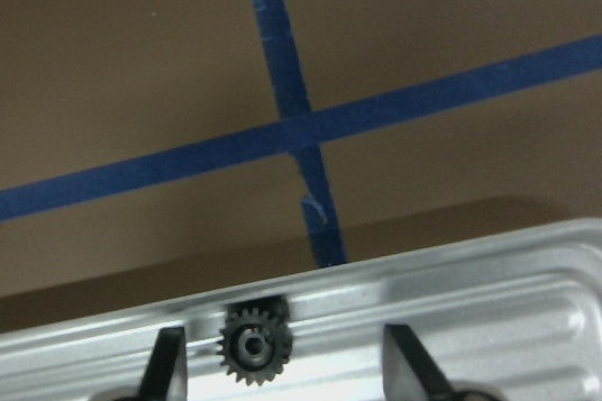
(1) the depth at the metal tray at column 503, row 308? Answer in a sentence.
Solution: Seen from the camera, the metal tray at column 503, row 308 lies at a depth of 15.5 centimeters.
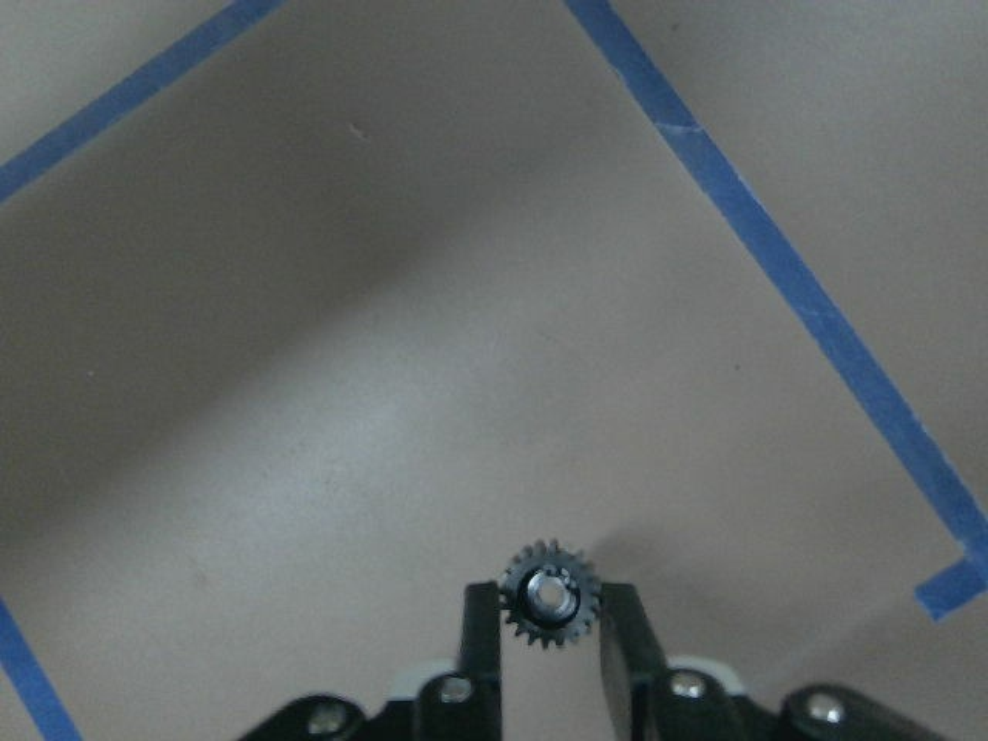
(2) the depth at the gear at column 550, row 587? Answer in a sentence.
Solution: Seen from the camera, the gear at column 550, row 587 lies at a depth of 16.0 centimeters.
